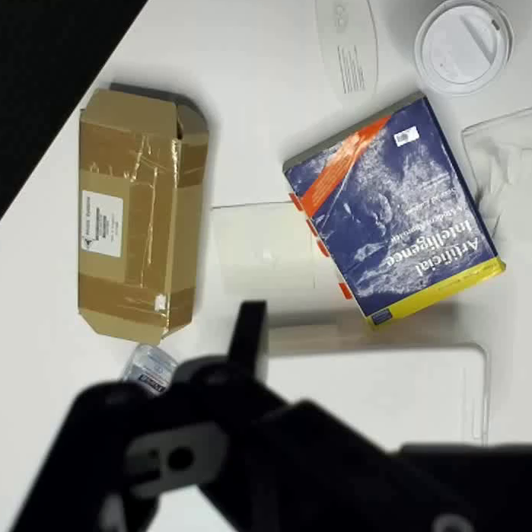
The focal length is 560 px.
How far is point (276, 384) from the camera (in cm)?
67.7
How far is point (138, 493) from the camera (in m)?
0.108
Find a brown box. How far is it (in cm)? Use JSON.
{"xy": [141, 133], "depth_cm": 61.6}
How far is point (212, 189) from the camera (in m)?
0.703
